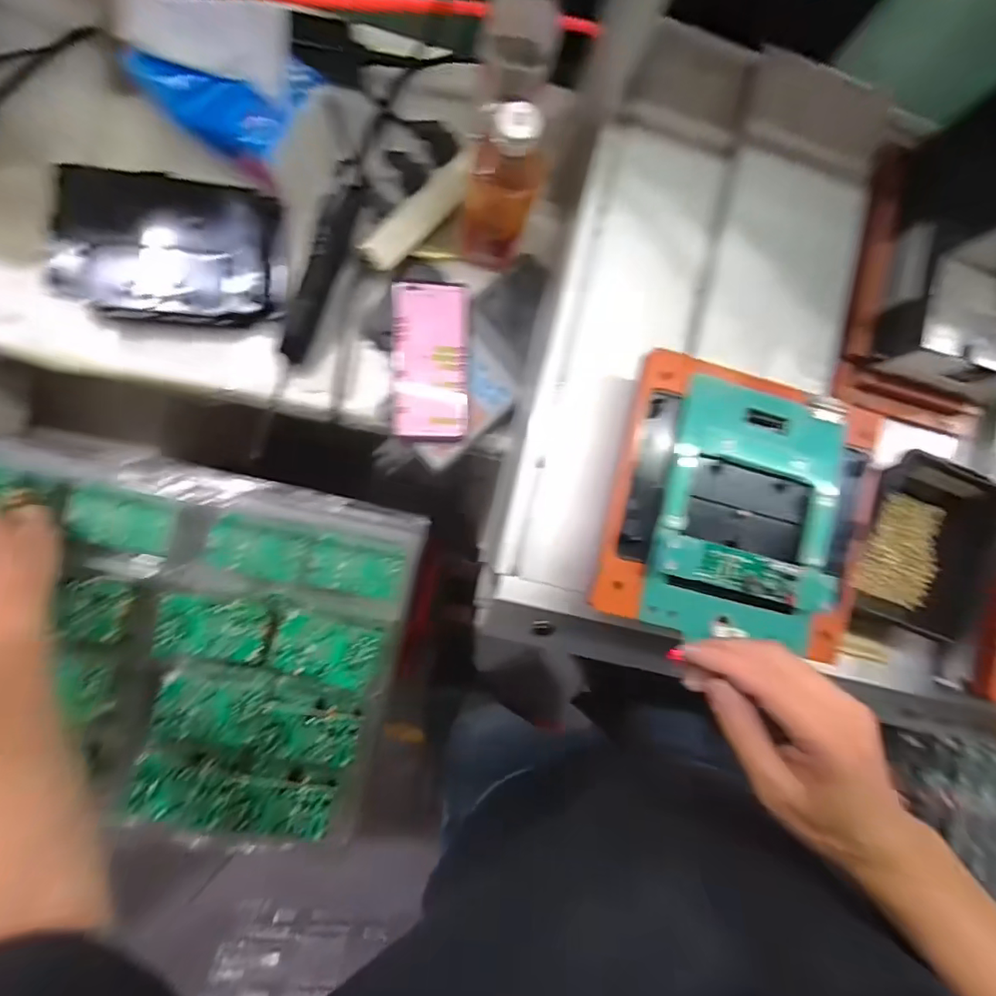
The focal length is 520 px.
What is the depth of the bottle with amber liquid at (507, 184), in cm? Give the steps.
Edge pixels: (521, 100), (487, 267)
Real size across the line of sight ≈ 15.9 cm
Size in the image = sqrt((521 - 487)^2 + (267 - 100)^2) = 170 px
Distance from the camera = focal length * real size / size in the image = 520 * 15.9 / 170 = 48.6 cm
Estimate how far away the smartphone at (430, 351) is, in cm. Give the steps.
Edge pixels: (430, 283), (429, 440)
Real size across the line of sight ≈ 16.4 cm
Size in the image = sqrt((430 - 429)^2 + (440 - 283)^2) = 157 px
Distance from the camera = focal length * real size / size in the image = 520 * 16.4 / 157 = 54.3 cm
